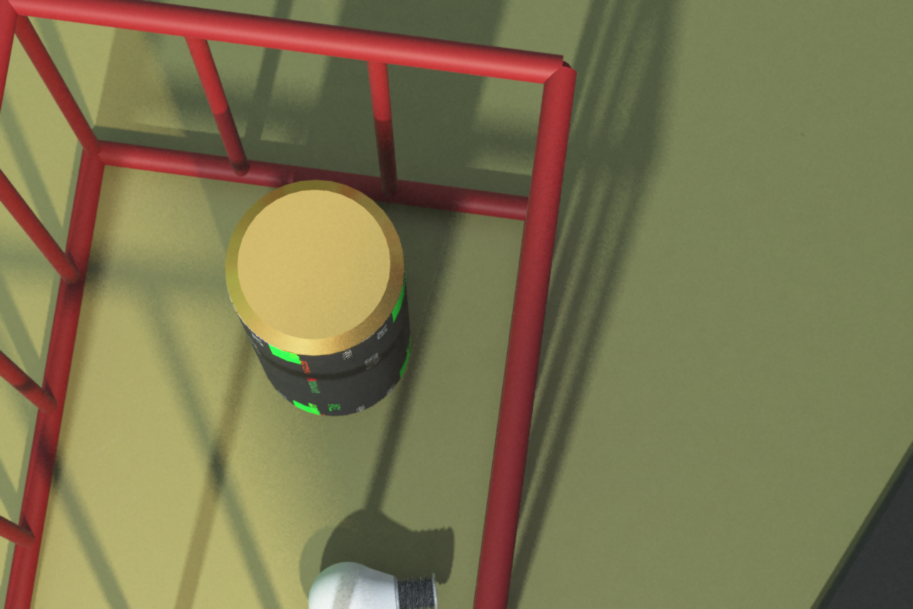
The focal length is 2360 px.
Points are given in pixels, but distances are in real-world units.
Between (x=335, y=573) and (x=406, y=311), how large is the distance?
9.8 cm

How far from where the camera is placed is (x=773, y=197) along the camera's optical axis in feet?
2.746

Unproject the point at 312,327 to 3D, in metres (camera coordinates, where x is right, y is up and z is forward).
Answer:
(-0.042, -0.007, 0.691)

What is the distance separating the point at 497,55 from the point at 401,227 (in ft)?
0.604

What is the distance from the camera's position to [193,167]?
828mm

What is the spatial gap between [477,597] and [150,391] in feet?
0.745

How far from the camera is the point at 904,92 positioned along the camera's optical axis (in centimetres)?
84.5

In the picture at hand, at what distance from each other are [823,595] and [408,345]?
16.6 cm

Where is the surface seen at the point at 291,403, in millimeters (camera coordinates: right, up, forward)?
(-57, -34, 823)

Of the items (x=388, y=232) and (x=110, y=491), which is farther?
(x=110, y=491)

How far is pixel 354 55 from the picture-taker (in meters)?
0.660

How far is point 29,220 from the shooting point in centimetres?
72.8

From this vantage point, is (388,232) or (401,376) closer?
(388,232)

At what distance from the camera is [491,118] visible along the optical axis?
84.2 cm

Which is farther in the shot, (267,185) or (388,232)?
(267,185)

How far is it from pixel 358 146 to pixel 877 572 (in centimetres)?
23.4

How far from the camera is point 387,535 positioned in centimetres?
81.4

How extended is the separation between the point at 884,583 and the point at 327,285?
23.5 cm

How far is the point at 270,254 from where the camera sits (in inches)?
27.38

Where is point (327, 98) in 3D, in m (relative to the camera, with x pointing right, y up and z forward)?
(-0.046, 0.073, 0.843)

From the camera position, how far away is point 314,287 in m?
0.694
